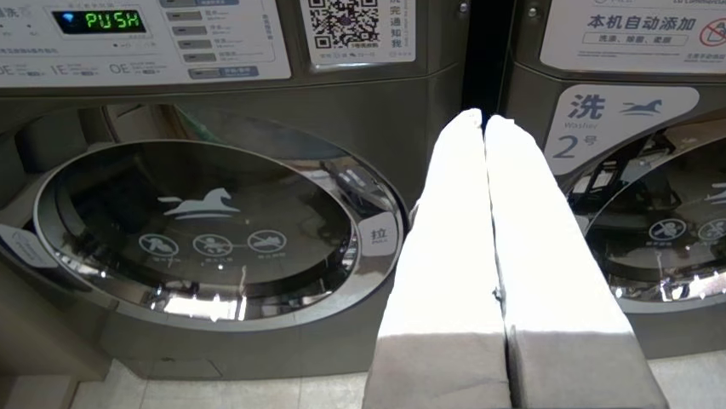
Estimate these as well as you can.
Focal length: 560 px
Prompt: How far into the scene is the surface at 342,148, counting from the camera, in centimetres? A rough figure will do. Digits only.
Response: 66

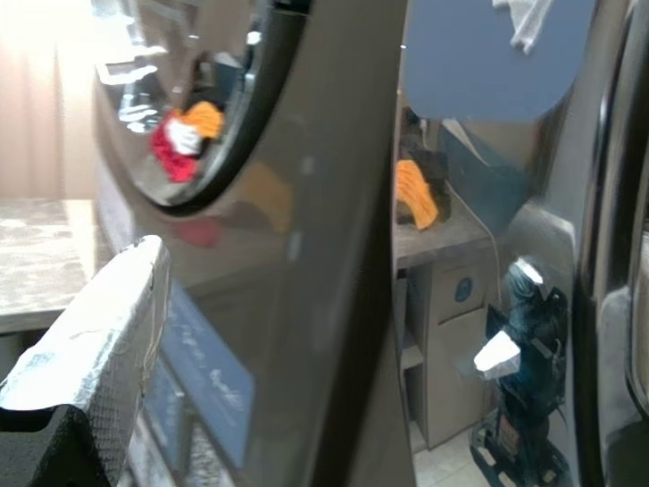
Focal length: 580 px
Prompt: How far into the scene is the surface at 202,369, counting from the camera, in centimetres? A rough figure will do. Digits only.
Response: 49

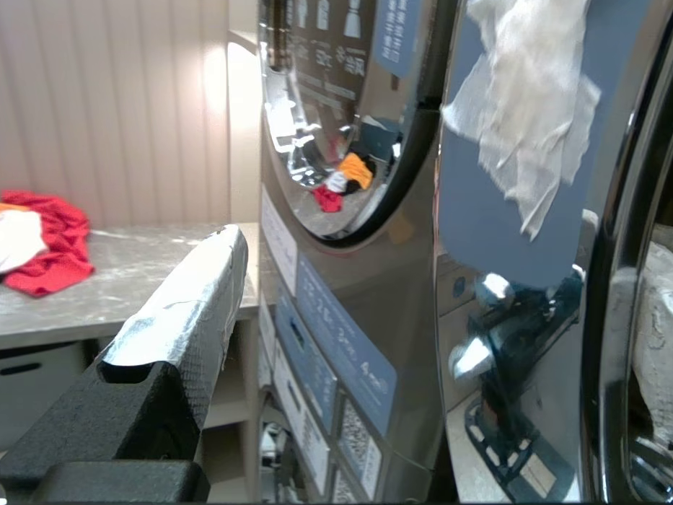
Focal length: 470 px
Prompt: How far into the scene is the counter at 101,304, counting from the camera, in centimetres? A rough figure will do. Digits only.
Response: 108

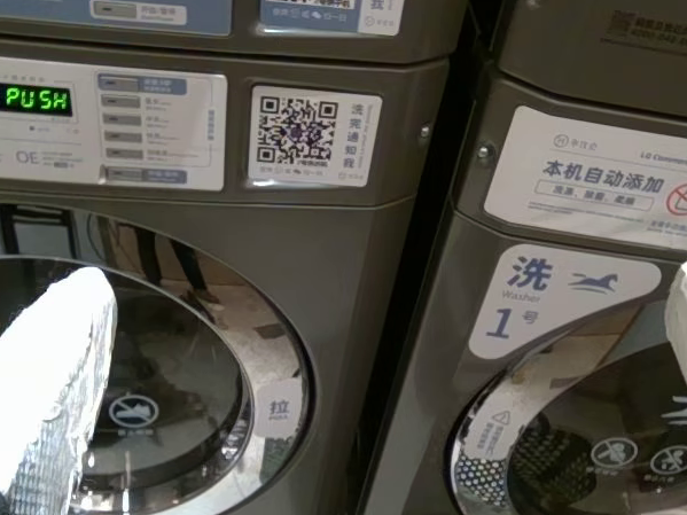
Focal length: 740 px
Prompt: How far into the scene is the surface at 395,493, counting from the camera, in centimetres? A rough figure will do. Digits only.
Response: 98

